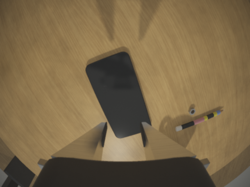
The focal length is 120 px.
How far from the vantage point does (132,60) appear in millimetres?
181

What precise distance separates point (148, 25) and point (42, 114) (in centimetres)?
26.4

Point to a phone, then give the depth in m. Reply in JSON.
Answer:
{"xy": [118, 93], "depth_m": 0.190}

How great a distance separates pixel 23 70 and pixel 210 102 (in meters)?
0.394

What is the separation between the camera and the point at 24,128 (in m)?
0.224

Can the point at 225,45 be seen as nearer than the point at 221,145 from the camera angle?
Yes

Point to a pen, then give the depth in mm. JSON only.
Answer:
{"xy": [198, 121], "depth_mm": 214}

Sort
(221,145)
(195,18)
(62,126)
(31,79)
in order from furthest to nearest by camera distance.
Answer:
(221,145) → (62,126) → (31,79) → (195,18)

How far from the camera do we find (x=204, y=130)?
0.235 m

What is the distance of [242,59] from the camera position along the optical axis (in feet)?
0.584

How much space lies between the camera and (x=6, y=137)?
23.8cm

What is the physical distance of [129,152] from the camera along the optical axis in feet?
0.804

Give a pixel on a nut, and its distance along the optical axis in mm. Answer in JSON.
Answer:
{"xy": [193, 111], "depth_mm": 212}

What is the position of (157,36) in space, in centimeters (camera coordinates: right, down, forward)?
(5.2, -9.0, 16.9)

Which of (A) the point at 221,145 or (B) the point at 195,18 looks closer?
(B) the point at 195,18

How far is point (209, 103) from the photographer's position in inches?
8.32

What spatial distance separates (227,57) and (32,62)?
39.2 cm

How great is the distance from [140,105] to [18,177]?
4.928ft

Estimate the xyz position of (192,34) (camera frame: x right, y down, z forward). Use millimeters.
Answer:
(115, -102, 166)

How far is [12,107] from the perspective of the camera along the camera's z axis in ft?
0.667
